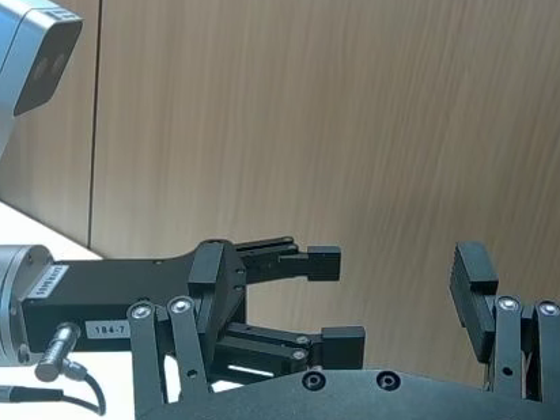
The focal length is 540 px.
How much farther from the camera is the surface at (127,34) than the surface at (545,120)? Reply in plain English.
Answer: Depth difference is 0.281 metres.
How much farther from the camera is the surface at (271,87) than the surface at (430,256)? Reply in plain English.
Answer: Depth difference is 0.082 metres.
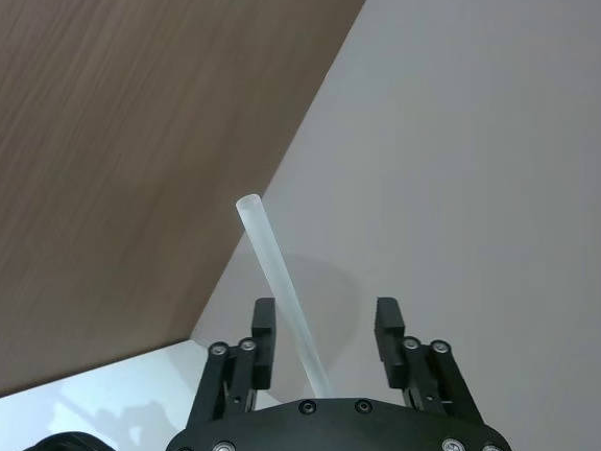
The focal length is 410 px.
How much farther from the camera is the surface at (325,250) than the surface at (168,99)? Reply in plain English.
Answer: Depth difference is 0.286 metres.
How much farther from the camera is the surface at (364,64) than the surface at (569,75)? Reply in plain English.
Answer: Depth difference is 0.109 metres.
